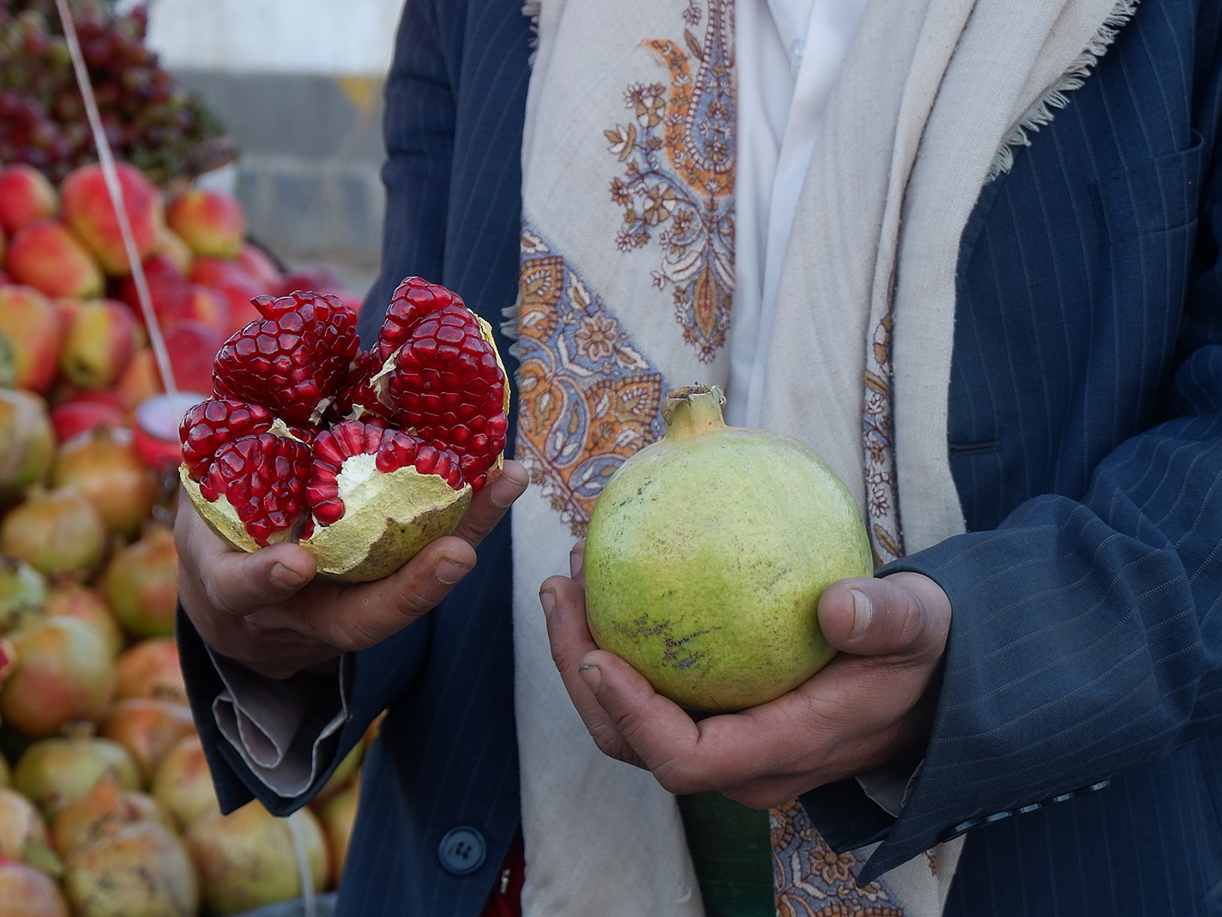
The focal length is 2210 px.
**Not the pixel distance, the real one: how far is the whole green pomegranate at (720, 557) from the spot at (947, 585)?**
approx. 7.5cm

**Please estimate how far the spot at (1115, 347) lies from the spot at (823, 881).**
approx. 22.0cm

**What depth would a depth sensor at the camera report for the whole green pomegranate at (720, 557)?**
approx. 74.0cm

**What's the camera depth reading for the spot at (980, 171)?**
approx. 78.2cm

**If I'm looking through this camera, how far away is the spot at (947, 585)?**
approx. 71.3cm

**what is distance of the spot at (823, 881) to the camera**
approx. 81.7cm

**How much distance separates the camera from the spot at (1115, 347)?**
approx. 78.4cm

